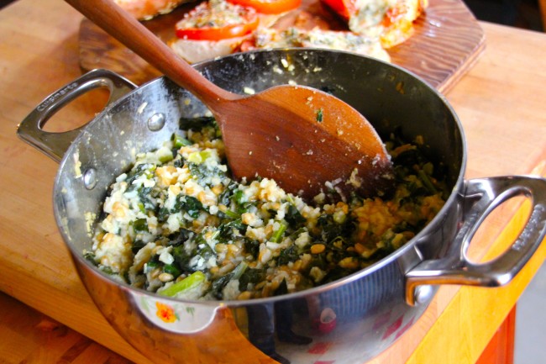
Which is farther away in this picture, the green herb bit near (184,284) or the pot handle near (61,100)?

The pot handle

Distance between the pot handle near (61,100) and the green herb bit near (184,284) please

0.164 m

